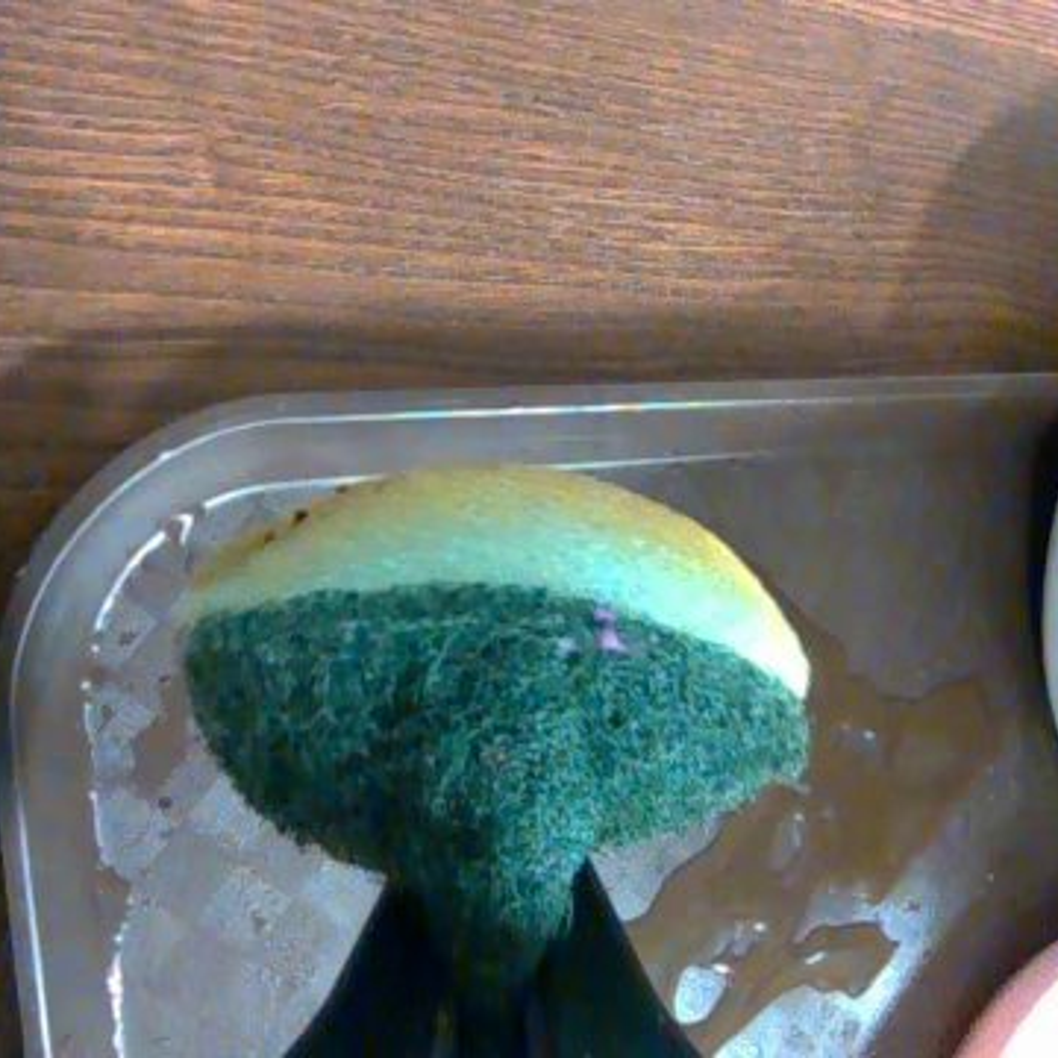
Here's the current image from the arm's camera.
Would the sponge go between two walls 2.7 cm apart? Answer in JSON. -> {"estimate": false}
Find the distance between the sponge and the camera. Answer in cm. Answer in JSON. -> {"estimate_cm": 7.9}
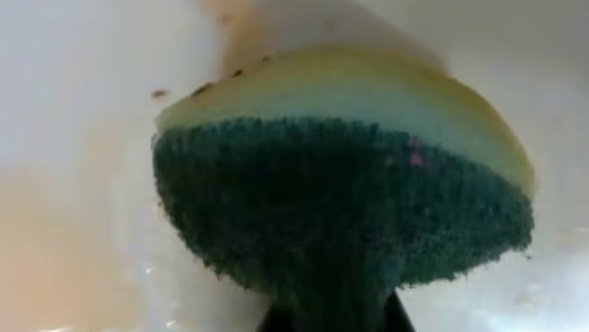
Find the distance between the sponge and the camera. Answer in cm. Answer in JSON. -> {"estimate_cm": 8.2}
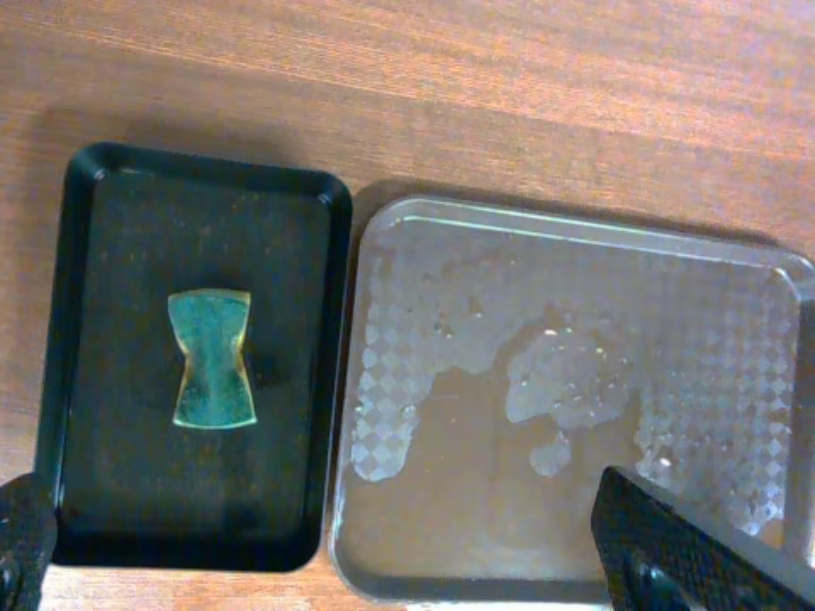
Find the distance between the narrow black tray and the camera. Answer in cm. Answer in JSON. -> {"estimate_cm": 39.3}
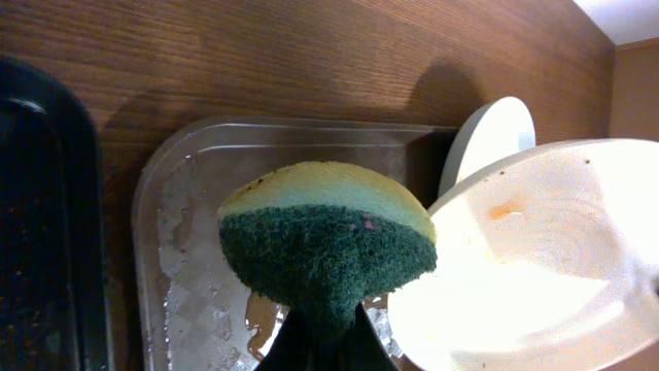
Find the distance between the plate at <536, 300> and the camera. Answer in cm. Answer in JSON. -> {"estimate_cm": 23.8}
